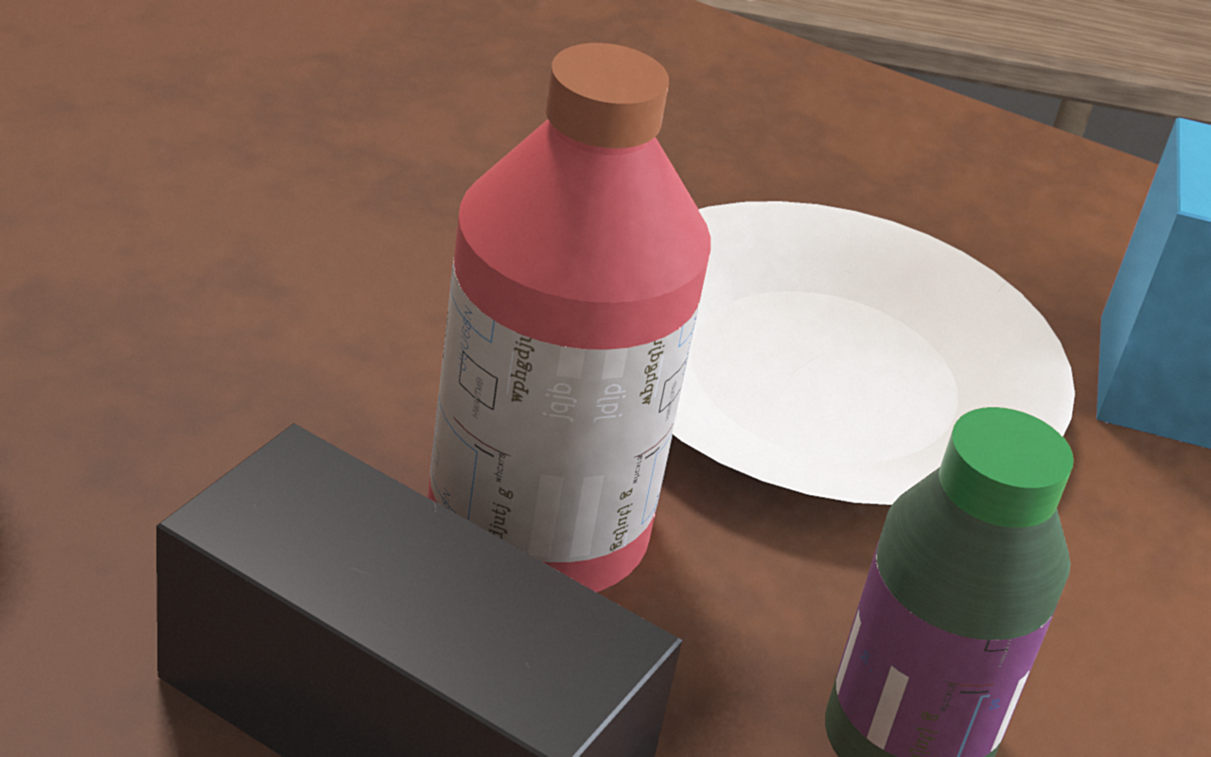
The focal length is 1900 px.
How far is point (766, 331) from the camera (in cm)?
66.0
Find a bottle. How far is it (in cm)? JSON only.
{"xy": [956, 596], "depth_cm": 46.5}
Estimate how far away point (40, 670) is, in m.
0.502
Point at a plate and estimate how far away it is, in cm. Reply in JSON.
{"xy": [853, 350], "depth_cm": 65.8}
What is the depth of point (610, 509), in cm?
53.3
